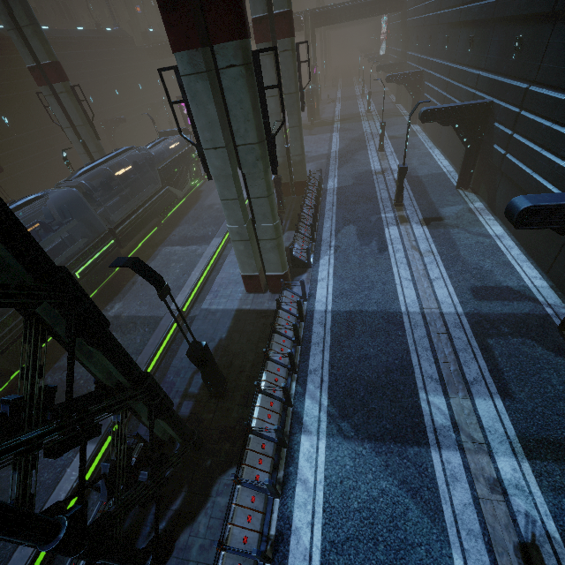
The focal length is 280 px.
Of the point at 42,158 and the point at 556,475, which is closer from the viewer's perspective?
the point at 556,475

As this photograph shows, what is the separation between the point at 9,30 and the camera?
1734 centimetres

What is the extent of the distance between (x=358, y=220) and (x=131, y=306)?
14.3m

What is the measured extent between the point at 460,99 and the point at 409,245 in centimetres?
1343

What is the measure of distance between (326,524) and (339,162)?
25.6 meters

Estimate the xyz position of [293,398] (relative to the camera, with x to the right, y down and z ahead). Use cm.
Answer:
(36, 380, 924)

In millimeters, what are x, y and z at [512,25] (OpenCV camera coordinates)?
(11359, -12710, 13953)

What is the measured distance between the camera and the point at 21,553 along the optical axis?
24.5 feet

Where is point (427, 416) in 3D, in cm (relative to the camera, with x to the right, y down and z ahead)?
(425, 392, 827)

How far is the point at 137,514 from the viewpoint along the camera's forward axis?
24.5 ft

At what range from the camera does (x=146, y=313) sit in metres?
15.3

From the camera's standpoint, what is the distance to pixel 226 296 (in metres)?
13.7

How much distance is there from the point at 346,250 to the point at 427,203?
7.03 m

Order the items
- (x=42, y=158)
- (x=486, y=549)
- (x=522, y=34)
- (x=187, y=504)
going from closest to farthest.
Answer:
(x=486, y=549), (x=187, y=504), (x=522, y=34), (x=42, y=158)

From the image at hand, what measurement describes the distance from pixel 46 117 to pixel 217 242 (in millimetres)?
28773

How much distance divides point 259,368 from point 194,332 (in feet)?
11.9

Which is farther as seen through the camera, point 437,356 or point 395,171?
point 395,171

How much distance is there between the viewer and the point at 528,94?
40.8ft

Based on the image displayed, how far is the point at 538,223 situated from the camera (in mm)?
7316

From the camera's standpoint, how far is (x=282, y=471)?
25.3 ft

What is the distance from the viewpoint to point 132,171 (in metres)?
21.9

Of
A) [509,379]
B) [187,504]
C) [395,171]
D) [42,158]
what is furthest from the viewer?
[42,158]
